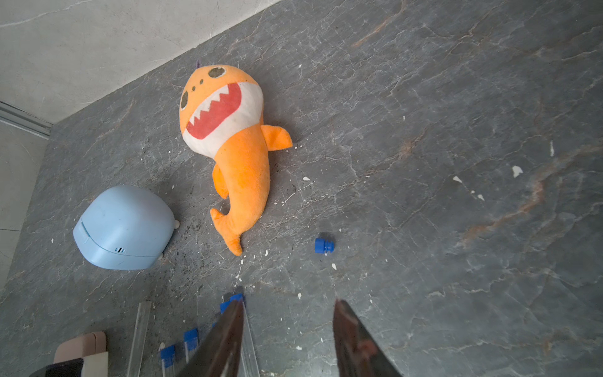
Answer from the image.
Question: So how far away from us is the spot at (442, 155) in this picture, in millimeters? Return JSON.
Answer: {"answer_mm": 227}

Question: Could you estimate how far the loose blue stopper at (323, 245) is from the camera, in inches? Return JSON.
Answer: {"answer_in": 9.2}

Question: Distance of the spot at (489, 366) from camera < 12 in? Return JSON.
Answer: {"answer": true}

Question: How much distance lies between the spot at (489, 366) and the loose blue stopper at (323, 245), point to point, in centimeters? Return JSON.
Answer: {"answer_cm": 16.1}

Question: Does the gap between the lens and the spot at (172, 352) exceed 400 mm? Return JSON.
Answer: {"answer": false}

